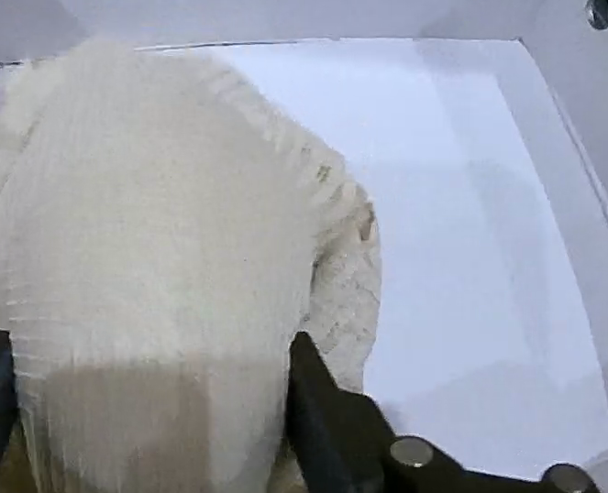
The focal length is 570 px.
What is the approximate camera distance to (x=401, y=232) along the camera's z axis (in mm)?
232

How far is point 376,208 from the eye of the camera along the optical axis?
0.234 metres

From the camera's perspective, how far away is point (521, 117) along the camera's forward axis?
0.271m

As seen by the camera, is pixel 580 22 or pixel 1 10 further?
pixel 580 22

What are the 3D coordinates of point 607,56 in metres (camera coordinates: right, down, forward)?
(0.153, -0.083, 0.234)

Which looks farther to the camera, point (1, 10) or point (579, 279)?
point (579, 279)

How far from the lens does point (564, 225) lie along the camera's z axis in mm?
250

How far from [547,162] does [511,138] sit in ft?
0.073

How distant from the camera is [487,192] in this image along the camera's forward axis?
0.818 feet

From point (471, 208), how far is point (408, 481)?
183 millimetres

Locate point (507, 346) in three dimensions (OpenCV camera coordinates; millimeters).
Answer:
(86, 42, 221)

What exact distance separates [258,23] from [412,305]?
0.140 m

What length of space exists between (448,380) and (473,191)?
8.5cm

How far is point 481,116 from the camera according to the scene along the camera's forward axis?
26.6cm

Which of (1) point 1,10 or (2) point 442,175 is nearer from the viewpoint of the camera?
(1) point 1,10

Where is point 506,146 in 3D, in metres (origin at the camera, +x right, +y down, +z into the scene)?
(0.101, -0.045, 0.262)

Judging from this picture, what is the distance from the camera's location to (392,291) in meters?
0.221

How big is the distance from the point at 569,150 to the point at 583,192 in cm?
2.3

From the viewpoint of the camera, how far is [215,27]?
23.8 centimetres

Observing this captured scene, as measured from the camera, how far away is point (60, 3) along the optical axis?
0.201 m
